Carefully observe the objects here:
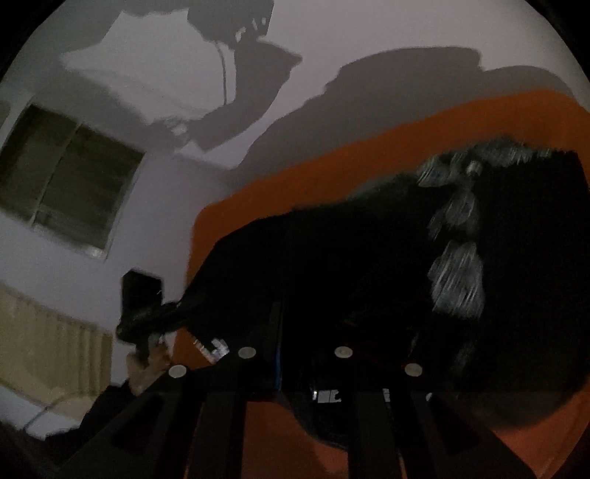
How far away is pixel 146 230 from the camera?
35.52 inches

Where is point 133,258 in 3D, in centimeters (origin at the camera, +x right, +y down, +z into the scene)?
(-75.3, 3.7, 86.7)

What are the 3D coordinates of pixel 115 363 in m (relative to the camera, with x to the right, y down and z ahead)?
(-0.896, 0.569, 0.760)

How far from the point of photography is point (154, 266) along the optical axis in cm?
93.2

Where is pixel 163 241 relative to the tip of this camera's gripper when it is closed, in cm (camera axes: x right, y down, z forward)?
(-62.7, -7.6, 82.6)

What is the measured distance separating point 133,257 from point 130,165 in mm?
443

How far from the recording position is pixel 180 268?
101.2 cm

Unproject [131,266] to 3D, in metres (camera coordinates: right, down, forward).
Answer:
(-0.762, 0.079, 0.862)

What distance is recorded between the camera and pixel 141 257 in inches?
35.11

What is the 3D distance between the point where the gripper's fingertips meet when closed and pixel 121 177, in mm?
1126

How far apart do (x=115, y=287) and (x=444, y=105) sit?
137.2 cm

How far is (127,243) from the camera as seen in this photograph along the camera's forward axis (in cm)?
84.6

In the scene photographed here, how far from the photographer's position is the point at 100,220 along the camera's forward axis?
2.464 feet

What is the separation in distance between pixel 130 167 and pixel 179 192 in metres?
0.293

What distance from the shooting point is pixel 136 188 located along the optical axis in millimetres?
855

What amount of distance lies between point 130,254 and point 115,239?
0.353ft

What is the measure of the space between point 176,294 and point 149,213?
0.416 metres

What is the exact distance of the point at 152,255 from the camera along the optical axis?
3.039 feet

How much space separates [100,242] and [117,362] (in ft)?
1.958

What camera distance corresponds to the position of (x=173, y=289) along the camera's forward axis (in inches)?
39.00
